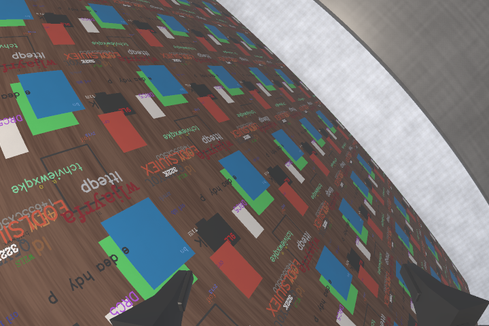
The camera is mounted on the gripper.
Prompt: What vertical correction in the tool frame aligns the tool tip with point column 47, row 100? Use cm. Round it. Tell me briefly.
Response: A correction of 7 centimeters up.

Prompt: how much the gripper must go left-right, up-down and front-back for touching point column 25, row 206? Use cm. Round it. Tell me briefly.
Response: 18 centimeters left, 1 centimeter up and 3 centimeters forward to reach point column 25, row 206.

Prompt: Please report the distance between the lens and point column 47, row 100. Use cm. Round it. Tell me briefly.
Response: It's 22 centimeters away.

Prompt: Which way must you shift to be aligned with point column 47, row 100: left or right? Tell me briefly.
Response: Left, no doubt.

